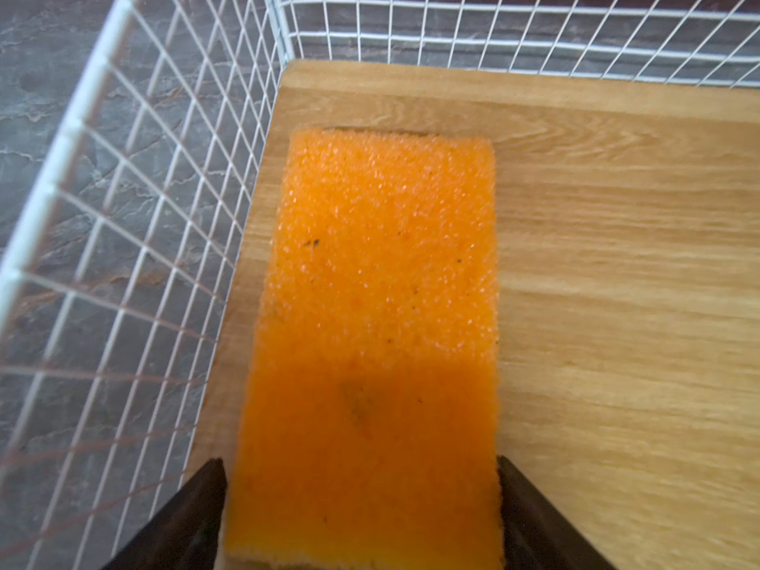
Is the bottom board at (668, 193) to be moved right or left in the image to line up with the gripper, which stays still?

Left.

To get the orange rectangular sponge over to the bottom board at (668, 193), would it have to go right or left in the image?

Right.

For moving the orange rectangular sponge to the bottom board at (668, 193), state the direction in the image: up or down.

Up.

